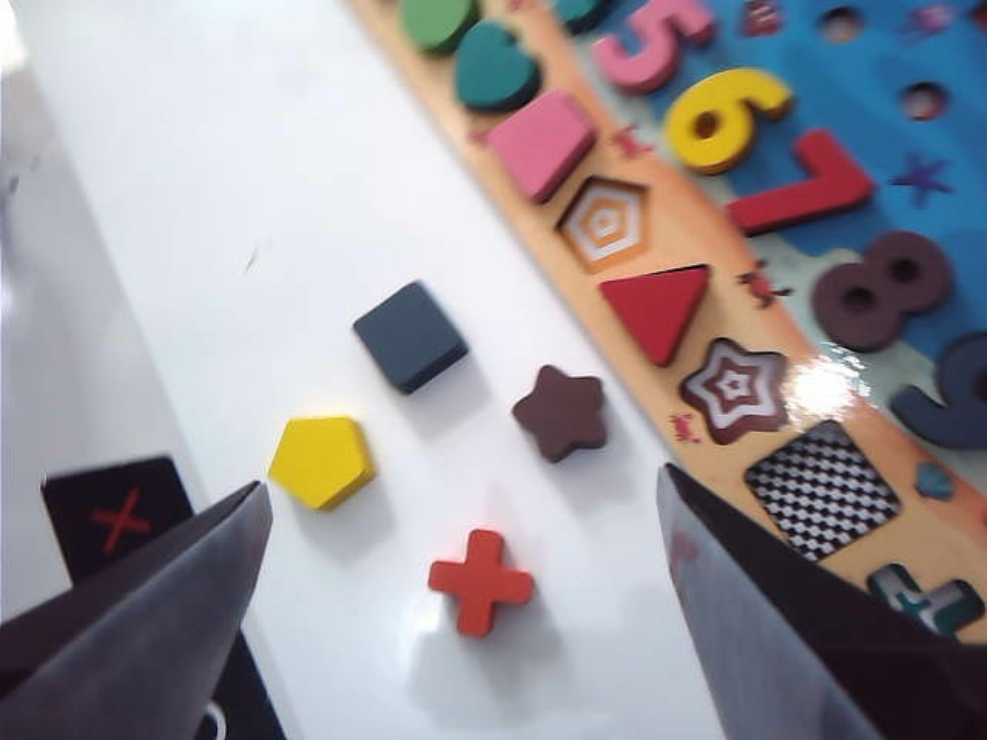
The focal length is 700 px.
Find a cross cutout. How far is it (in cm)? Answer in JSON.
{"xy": [478, 581], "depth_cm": 21.8}
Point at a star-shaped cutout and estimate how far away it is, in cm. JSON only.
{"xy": [560, 412], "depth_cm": 22.9}
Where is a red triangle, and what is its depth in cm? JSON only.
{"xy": [656, 304], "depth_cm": 22.4}
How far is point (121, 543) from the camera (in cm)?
29.0
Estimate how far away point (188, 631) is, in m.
0.097
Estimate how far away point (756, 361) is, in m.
0.218
